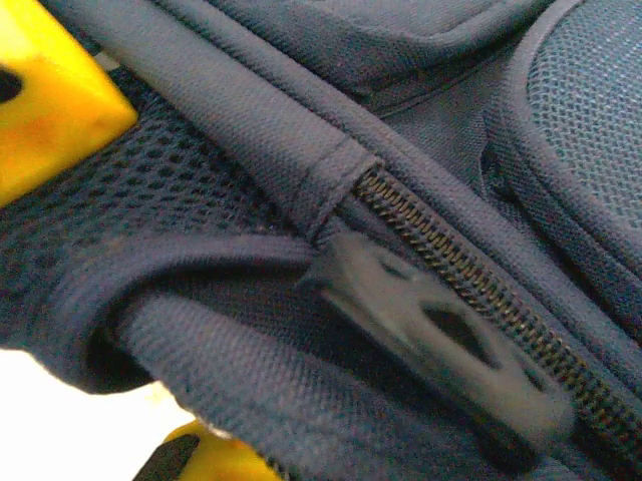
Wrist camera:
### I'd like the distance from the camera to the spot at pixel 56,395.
Maybe 14.6 centimetres.

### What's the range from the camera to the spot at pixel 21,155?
Close to 4.8 centimetres.

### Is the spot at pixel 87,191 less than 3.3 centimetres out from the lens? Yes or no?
No

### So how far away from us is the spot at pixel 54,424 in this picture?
About 14.1 centimetres.

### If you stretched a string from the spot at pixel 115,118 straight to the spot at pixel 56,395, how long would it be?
I get 13.5 centimetres.

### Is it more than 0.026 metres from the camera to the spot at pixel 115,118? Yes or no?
Yes

